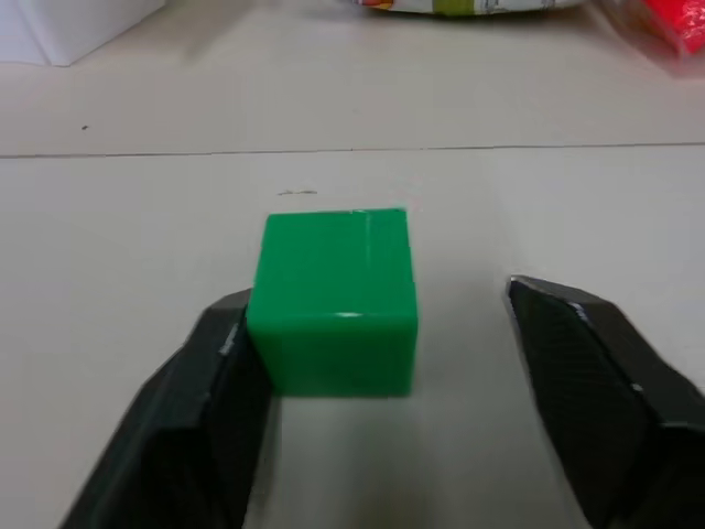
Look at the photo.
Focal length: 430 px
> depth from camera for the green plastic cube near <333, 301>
Around 7.4 cm
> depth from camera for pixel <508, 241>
Around 11.7 cm
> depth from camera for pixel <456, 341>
Around 9.8 cm
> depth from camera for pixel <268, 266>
Around 8.1 cm
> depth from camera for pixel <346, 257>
Around 8.0 cm
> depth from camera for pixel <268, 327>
Around 7.3 cm
